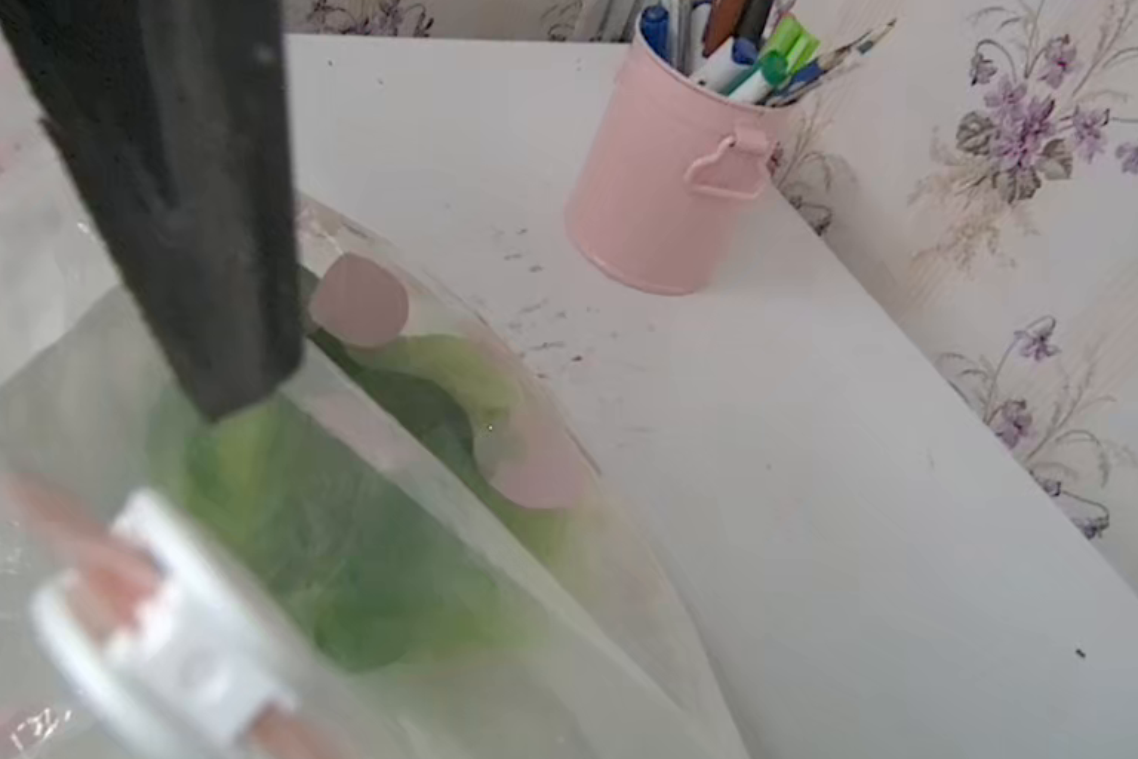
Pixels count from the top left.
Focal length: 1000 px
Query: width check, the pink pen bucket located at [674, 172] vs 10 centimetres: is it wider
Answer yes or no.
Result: No
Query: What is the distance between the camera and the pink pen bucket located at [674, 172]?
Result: The estimated depth of the pink pen bucket located at [674, 172] from the camera is 51.1 centimetres.
